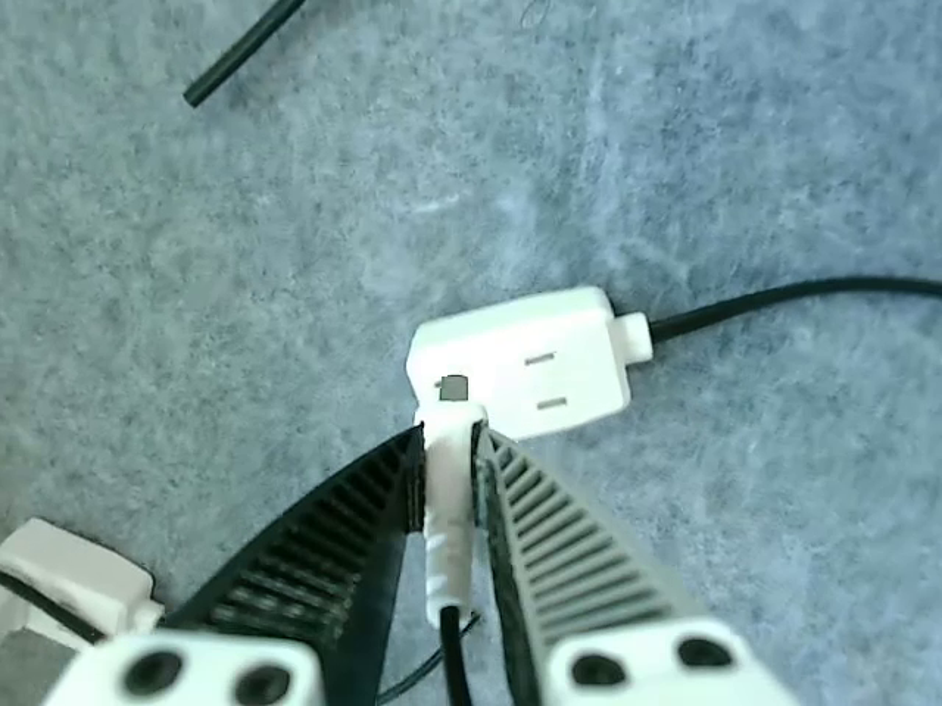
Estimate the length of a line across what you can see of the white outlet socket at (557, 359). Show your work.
Actual size ≈ 5.7 cm
Endpoints: (416, 395), (649, 337)
Apparent size = √((649 - 416)² + (395 - 337)²) = 240 px
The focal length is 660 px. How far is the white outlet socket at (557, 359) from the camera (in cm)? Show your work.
Depth = focal length · actual size / apparent size = 660 · 5.7 / 240 = 15.7 cm
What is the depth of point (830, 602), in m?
0.18
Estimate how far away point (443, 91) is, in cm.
15.7
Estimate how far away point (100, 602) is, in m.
0.22
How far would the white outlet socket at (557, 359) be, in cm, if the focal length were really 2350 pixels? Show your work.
Depth = focal length · actual size / apparent size = 2350 · 5.7 / 240 = 55.8 cm
